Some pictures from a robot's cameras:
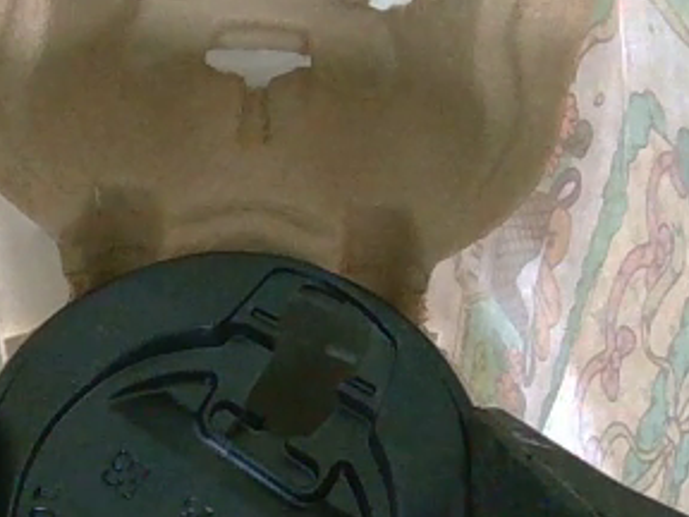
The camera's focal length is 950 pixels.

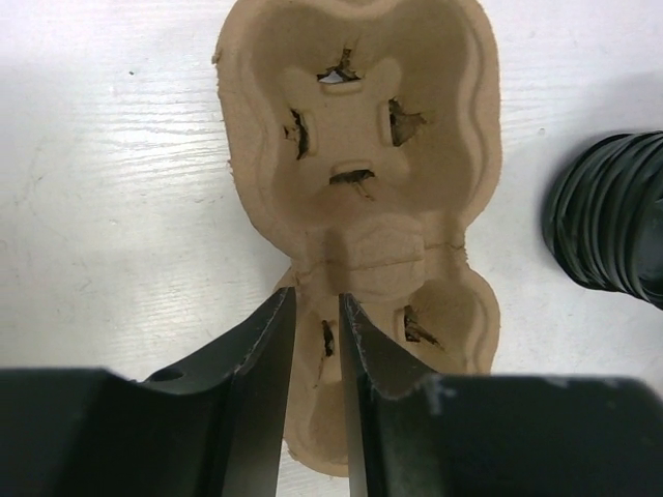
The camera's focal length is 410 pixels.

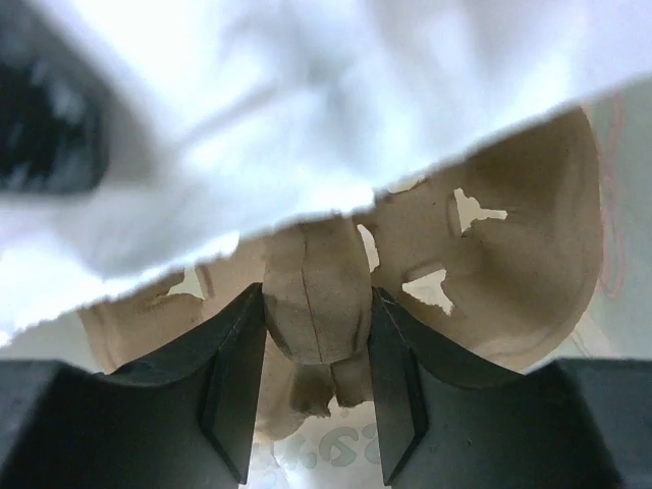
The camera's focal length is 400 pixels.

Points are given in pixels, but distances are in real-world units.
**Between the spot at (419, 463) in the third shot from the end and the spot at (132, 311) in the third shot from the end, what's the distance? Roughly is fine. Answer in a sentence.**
The distance is about 0.05 m.

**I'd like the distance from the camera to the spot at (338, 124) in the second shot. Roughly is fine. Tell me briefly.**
0.19 m from the camera.

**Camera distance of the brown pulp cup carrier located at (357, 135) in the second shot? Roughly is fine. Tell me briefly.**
0.19 m.

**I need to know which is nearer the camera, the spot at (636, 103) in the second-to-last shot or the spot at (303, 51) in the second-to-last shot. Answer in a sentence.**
That would be the spot at (303, 51) in the second-to-last shot.

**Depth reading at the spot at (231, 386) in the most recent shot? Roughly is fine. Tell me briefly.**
Maybe 0.08 m.

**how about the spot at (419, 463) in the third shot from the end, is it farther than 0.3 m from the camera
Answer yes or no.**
No

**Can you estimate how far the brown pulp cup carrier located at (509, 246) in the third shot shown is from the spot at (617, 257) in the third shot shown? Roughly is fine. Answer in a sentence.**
The distance is about 0.24 m.

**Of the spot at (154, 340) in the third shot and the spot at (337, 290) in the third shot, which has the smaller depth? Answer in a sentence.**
The spot at (337, 290) in the third shot is nearer.

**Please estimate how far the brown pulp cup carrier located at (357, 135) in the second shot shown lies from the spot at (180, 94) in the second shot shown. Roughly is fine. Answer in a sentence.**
I'd say 0.09 m.

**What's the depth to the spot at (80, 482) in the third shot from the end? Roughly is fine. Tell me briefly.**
0.14 m, roughly.

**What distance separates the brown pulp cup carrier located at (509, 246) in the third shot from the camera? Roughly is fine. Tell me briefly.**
Looks like 0.15 m.

